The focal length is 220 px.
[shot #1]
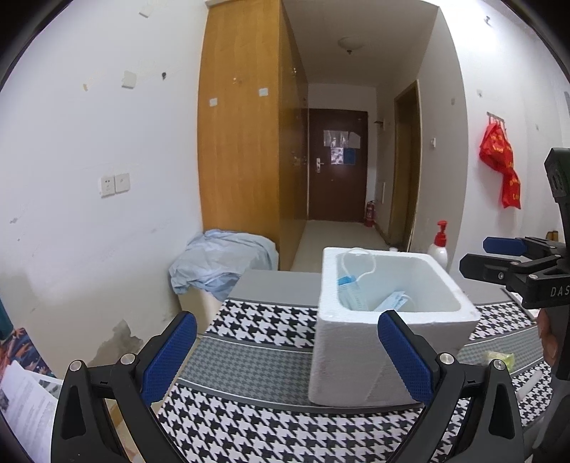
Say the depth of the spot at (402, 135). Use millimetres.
2229 mm

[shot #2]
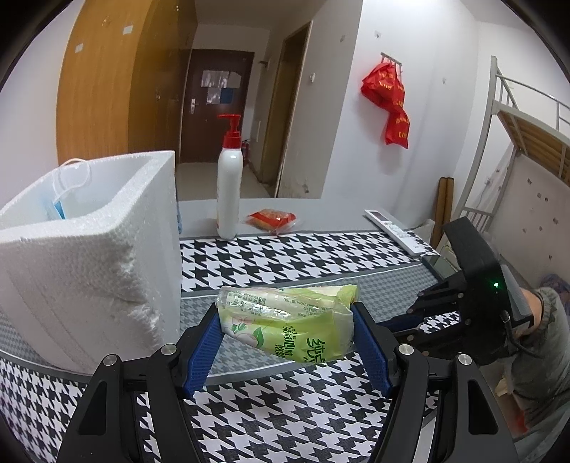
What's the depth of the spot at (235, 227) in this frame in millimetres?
353 mm

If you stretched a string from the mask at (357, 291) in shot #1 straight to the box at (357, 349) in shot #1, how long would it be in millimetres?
114 mm

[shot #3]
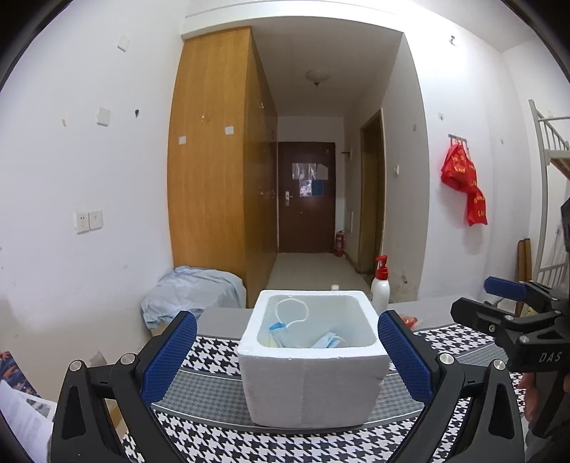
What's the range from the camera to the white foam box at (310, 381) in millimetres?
214 mm

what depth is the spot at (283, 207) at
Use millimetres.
3917 mm

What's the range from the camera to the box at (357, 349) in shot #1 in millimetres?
183 mm

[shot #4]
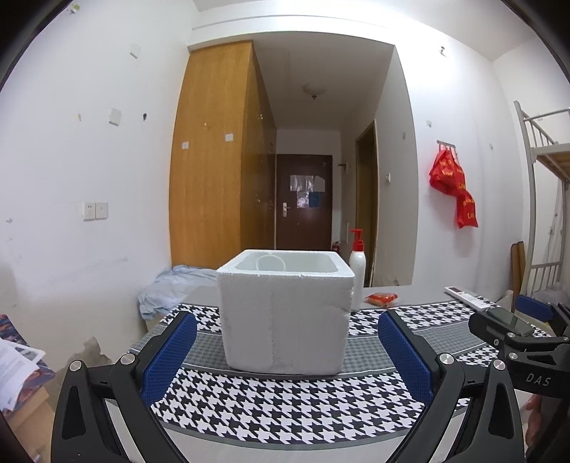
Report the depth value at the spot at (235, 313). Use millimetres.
276 mm

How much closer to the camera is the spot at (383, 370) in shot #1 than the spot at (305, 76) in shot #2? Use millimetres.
1286 mm

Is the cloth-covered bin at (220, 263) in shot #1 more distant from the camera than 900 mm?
yep

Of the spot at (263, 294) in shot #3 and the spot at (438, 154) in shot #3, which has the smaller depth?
the spot at (263, 294) in shot #3

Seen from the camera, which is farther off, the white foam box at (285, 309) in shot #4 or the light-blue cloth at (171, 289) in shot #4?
the light-blue cloth

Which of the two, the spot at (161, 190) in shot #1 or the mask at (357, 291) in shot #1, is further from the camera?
the spot at (161, 190) in shot #1

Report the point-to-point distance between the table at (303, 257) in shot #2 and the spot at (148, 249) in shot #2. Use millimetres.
262 mm

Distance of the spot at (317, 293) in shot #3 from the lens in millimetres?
367 mm

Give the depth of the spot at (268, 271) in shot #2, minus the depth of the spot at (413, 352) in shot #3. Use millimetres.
239 mm

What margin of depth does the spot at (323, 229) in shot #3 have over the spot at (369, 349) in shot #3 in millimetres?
3757 mm

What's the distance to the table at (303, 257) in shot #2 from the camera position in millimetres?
353 mm

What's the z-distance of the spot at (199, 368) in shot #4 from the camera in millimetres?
290 mm

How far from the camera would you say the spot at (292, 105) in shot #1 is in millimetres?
1702 mm

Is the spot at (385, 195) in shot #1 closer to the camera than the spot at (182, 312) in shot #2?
nope

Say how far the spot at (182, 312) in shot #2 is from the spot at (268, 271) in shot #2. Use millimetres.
134 mm

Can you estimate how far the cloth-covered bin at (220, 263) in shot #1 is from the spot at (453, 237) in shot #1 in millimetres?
1574 mm

